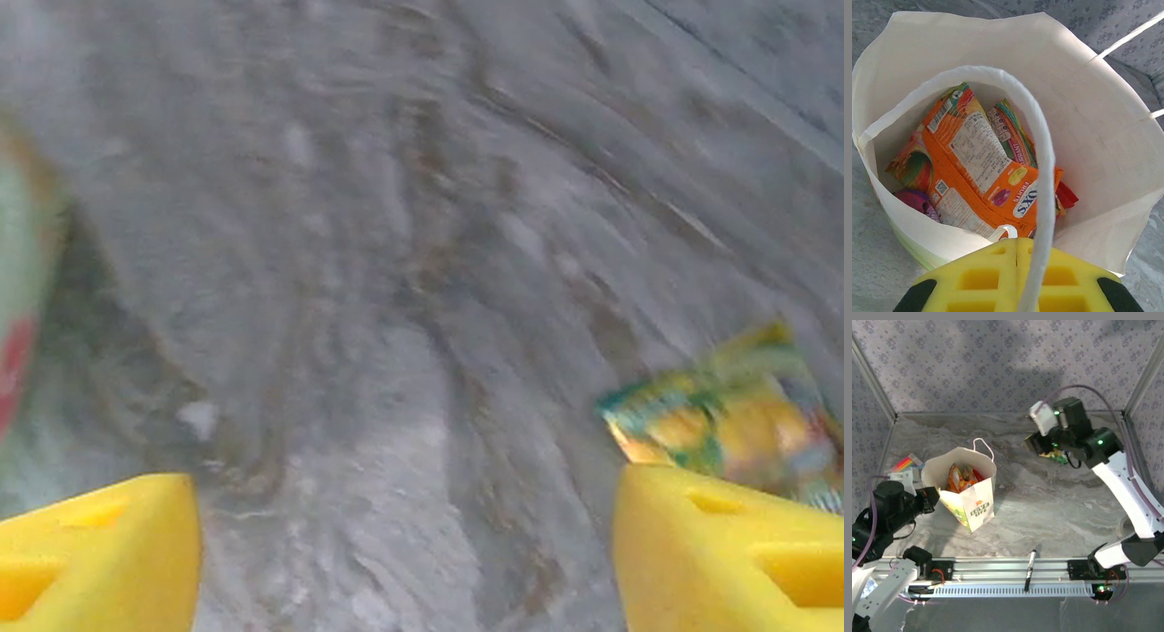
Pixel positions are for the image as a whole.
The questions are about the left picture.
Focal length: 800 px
How far sideways must you move the gripper to be aligned with the yellow-green packet at pixel (742, 423)? [centimetres] Tell me briefly.
=> 17.9 centimetres right, more or less.
From the camera, how far is the yellow-green packet at pixel (742, 423)? [centimetres] Tell me briefly.
=> Its depth is about 41.7 centimetres.
